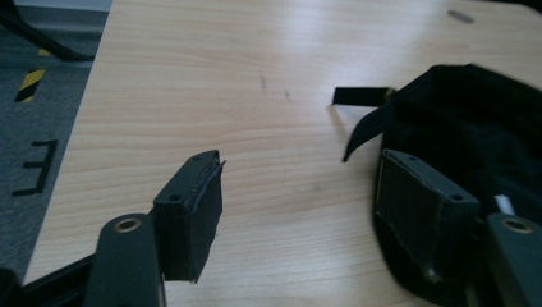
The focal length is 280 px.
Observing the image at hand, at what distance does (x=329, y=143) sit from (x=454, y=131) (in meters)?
0.094

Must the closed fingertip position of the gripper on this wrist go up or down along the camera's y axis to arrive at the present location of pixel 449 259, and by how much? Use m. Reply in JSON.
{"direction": "down", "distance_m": 0.020}

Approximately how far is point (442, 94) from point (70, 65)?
1.330 metres

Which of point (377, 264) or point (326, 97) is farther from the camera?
point (326, 97)

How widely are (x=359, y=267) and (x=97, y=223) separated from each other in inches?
6.09

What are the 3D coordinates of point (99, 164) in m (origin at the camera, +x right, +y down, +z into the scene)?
(-0.112, 0.007, 0.179)

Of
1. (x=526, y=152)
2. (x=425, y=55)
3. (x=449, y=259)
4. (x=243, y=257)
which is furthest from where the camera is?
(x=425, y=55)

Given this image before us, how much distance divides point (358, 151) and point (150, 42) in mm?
224

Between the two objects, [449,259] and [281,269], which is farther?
[281,269]

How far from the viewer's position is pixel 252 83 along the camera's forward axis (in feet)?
0.852

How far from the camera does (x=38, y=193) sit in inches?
30.47

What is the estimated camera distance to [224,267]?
0.153m

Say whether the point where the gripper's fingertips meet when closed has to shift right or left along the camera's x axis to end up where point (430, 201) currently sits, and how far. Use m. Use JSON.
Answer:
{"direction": "right", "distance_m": 0.033}

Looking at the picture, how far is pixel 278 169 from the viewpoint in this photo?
20.2 centimetres

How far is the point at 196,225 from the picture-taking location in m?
0.072

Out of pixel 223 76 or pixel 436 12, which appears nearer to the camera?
pixel 223 76

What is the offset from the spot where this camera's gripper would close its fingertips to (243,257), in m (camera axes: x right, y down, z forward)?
(-0.025, 0.052, 0.045)

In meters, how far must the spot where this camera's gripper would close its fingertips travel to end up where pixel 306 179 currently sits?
0.089

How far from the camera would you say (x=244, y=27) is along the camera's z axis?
32.6 cm

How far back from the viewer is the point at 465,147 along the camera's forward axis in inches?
5.25

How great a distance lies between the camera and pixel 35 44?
1.020 metres

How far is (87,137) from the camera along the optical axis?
190mm

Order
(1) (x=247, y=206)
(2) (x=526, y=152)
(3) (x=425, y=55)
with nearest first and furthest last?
(1) (x=247, y=206) → (2) (x=526, y=152) → (3) (x=425, y=55)

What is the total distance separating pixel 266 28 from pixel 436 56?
0.757 feet

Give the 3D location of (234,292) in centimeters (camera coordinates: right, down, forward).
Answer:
(-1.9, 7.3, 14.6)

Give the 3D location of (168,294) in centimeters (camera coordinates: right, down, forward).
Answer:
(-5.2, 7.2, 14.0)

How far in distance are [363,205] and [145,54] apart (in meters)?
0.234
